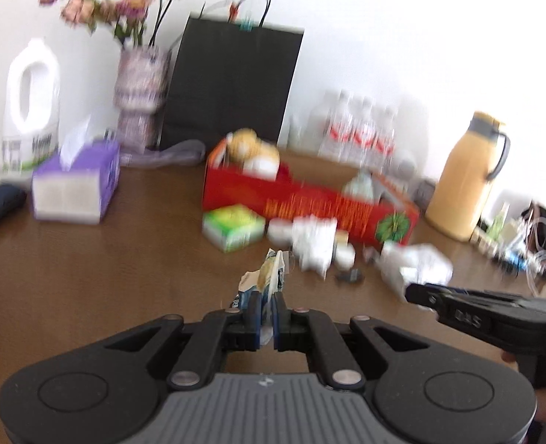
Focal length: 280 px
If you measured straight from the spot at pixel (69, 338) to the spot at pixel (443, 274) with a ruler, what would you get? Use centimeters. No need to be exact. Roughly 41 cm.
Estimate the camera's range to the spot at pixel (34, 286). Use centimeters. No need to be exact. Maybe 18 cm.
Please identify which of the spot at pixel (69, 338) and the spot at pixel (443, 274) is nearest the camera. I'd say the spot at pixel (69, 338).
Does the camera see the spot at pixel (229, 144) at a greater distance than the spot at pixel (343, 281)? yes
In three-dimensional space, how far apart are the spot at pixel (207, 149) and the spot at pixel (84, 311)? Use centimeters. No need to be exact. 45 cm or so.
